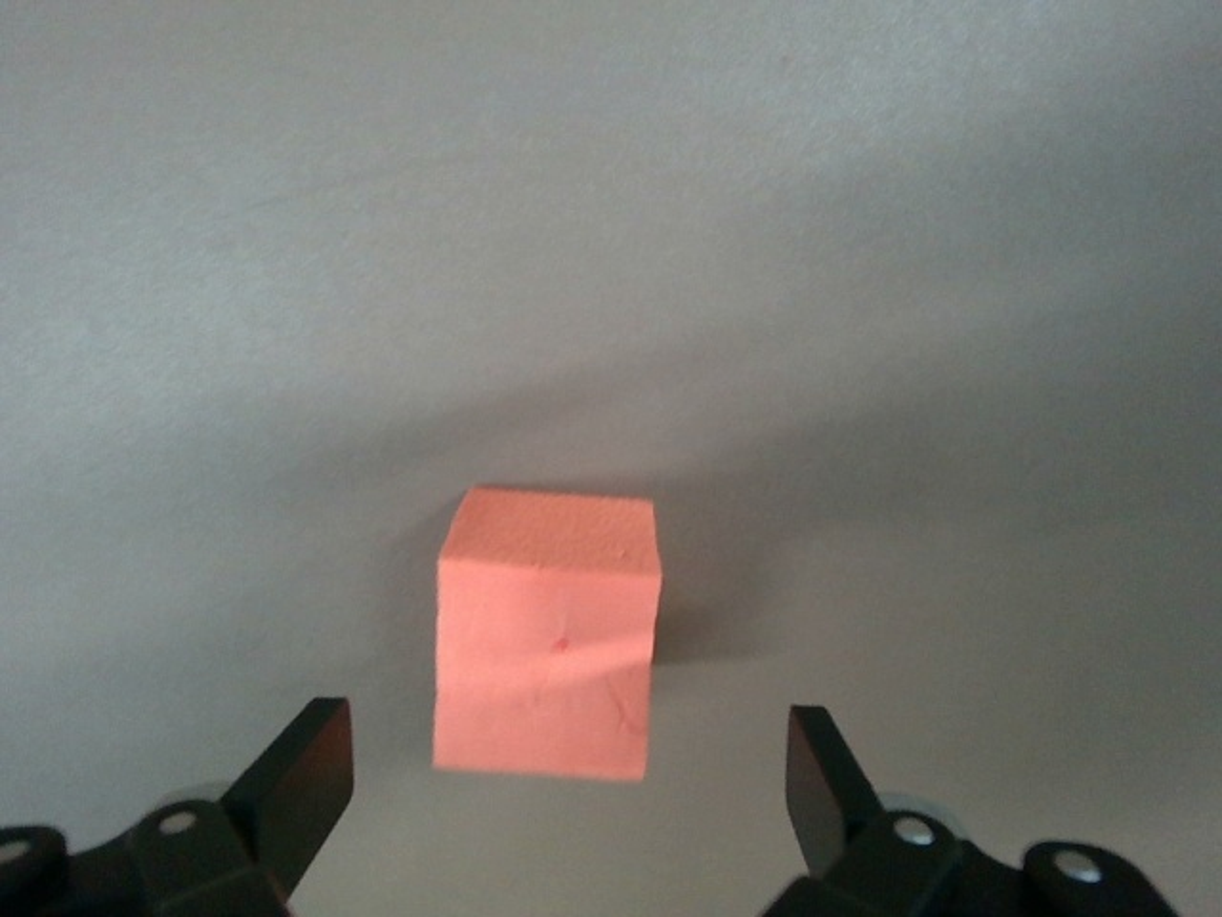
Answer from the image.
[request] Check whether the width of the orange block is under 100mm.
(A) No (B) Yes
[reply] B
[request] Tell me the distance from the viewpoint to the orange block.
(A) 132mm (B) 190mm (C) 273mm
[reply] B
